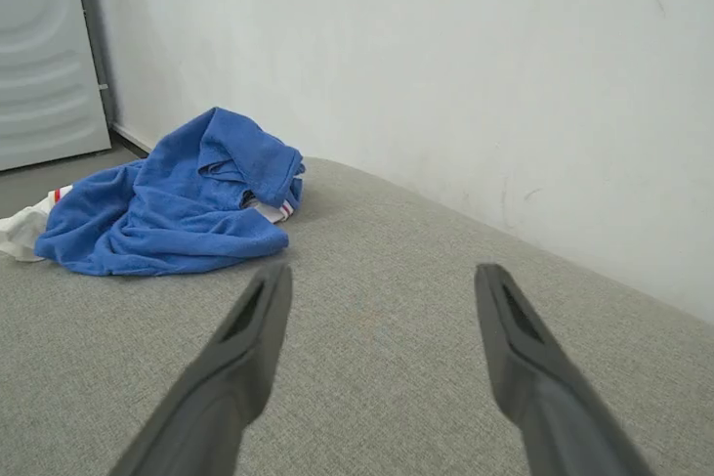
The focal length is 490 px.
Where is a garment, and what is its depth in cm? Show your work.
Position in the image: (174, 203)
Edges: (39, 236), (303, 165)
Span in pixels = sqrt((303 - 39)^2 + (236 - 165)^2) = 273 px
Physical span ≈ 22.3 cm
Distance from the camera = focal length * physical span / span in pixels = 490 * 22.3 / 273 = 40.0 cm
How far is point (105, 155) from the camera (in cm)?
161.5
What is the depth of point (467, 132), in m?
0.645
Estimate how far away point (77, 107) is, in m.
1.498
